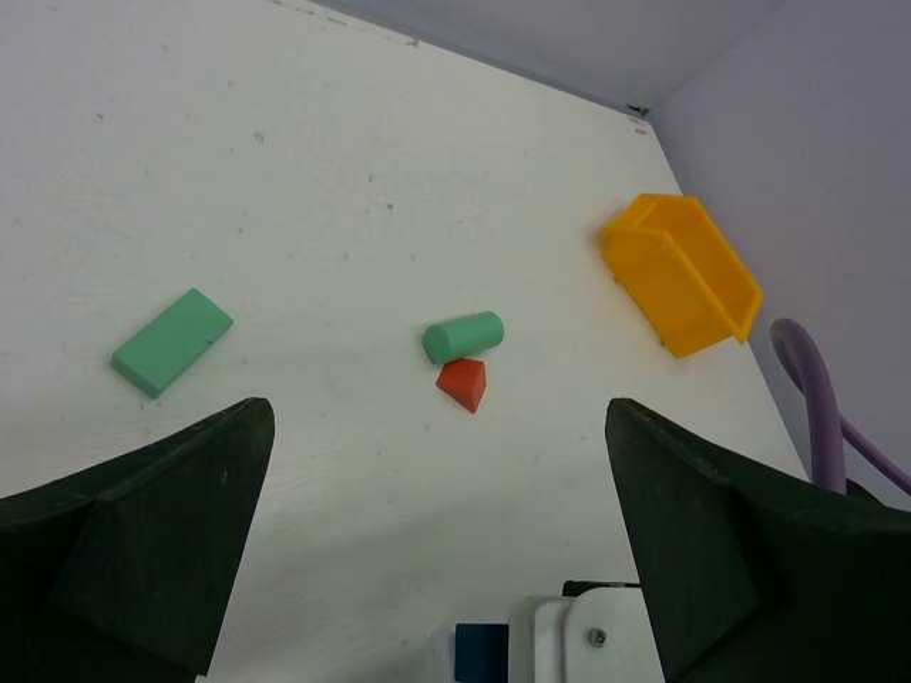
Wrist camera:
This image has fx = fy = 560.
(1) To set a cup at the far left of the pair in the image, next to which object should it go, the mint green block at (165, 347) or the mint green cylinder at (450, 340)?
Solution: the mint green block
(2) If the picture stays fixed, which way must the frame move to put the mint green block at (165, 347) in the centre, left or right?
Solution: left
